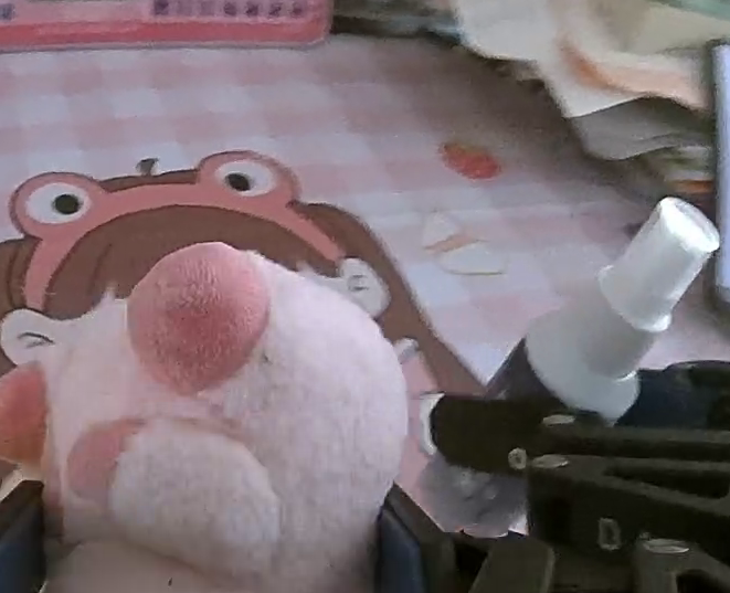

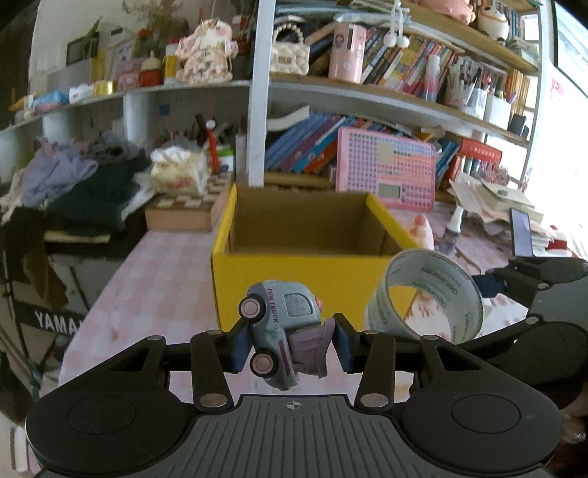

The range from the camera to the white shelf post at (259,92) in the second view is 590 millimeters.
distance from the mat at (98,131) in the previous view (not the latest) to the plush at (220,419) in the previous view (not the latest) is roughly 330 millimeters
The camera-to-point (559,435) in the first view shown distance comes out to 164 millimeters.
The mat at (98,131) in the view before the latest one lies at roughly 404 millimeters from the camera.
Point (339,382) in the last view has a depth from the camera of 278 millimeters.
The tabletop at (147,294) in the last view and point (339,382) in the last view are 292 millimeters apart.
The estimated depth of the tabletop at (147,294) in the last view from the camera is 363 millimeters.
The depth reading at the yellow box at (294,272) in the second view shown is 277 millimeters.
